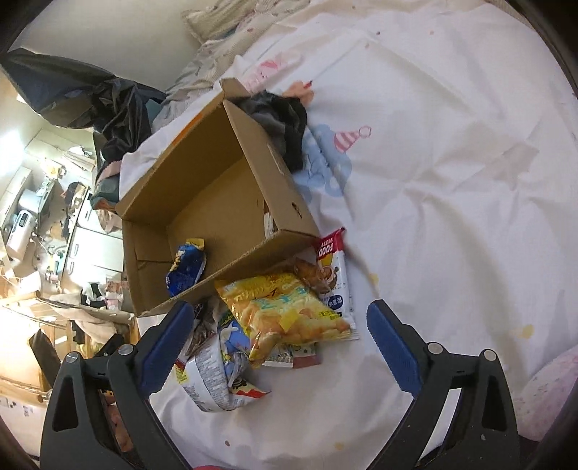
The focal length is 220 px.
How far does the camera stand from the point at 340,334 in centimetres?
16.8

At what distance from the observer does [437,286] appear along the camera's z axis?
143 mm

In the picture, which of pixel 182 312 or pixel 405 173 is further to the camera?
pixel 405 173

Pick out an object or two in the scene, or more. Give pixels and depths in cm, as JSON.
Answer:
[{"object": "blue snack bag", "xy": [186, 267], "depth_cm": 30.8}, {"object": "grey-black cloth", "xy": [282, 119], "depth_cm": 29.9}, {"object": "yellow chip bag", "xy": [285, 310], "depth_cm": 16.3}]

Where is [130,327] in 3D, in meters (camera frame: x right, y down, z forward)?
(-1.140, 0.664, 1.325)

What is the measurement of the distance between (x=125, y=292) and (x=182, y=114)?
1.459m

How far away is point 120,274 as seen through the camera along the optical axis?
2.107 metres

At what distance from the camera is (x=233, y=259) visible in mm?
299

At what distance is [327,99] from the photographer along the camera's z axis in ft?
0.891

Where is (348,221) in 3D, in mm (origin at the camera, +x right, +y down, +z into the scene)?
(68, -20, 215)

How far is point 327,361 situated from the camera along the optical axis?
18.4cm

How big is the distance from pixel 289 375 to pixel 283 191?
0.192 metres

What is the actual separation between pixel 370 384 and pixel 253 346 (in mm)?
107

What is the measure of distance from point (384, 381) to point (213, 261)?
0.272 metres

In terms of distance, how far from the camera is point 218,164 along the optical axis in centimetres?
31.0

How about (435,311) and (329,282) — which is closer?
(435,311)

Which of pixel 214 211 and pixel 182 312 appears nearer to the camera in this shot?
pixel 182 312

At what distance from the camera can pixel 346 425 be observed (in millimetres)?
146
